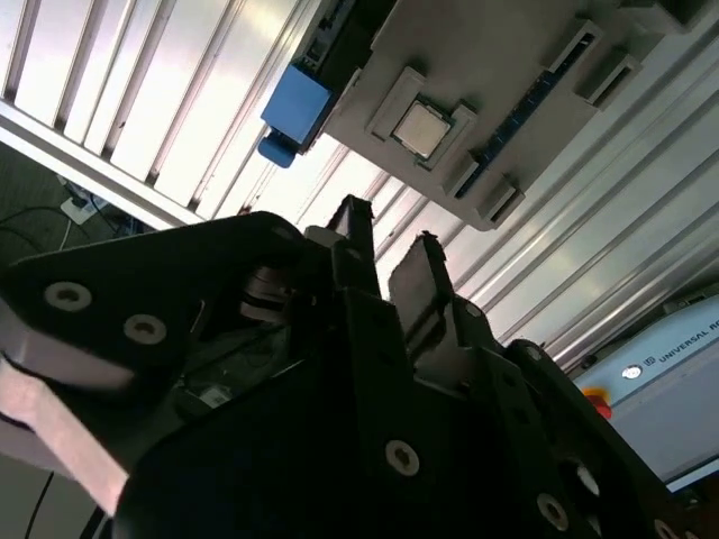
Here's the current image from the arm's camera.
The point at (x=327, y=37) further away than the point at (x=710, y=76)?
No

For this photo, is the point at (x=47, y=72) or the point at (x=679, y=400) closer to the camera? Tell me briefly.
It's the point at (x=47, y=72).

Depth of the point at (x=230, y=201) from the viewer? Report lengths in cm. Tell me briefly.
Its depth is about 38.8 centimeters.

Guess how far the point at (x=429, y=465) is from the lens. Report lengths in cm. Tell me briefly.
Somewhere near 6.6 centimeters.

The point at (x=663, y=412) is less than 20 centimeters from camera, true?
No

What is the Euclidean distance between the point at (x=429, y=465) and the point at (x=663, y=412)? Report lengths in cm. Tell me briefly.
It comes to 49.8 centimeters.

